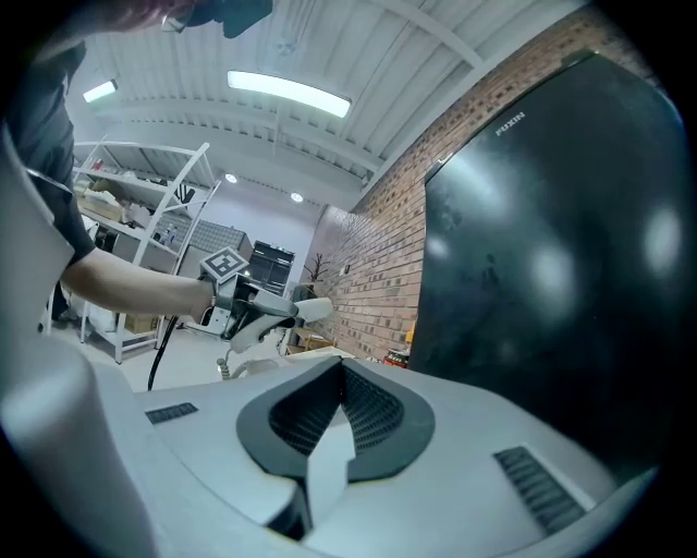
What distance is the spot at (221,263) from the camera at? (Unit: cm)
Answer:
24.9 cm.
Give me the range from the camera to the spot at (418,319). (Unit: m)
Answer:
0.234 m.
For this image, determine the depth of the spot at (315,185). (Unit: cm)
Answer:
213.5 cm.
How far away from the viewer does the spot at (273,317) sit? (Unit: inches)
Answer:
10.6 in.
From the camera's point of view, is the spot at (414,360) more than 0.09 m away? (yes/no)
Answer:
Yes.
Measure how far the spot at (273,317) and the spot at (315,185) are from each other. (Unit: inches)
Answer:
91.9 in.
